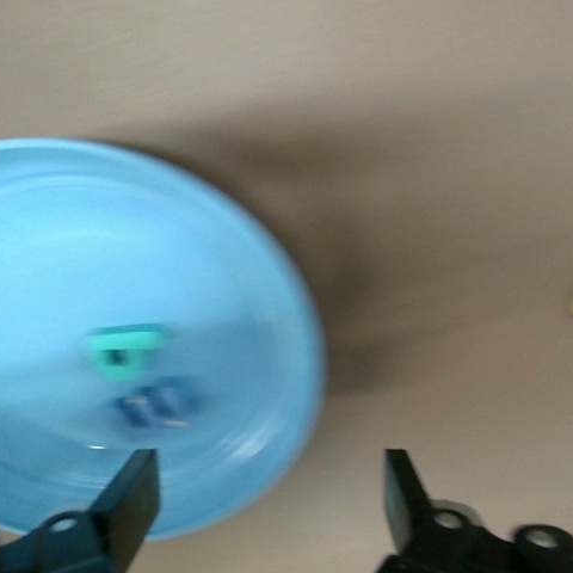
Input: Which way should you move, and how far in each direction, so you point directly at the blue plate at (24, 239)? Use centimetres. Format: JSON Count left and up as positive.
Output: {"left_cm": 10.1, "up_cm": 8.1}
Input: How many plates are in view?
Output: There is one plate in view.
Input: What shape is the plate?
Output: The plate is round.
Input: How far ahead of the fingertips, in the direction they point, is the blue plate at (24, 239)? Use centimetres. Format: JSON
Output: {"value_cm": 2.8}
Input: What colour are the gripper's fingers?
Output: The gripper's fingers are black.
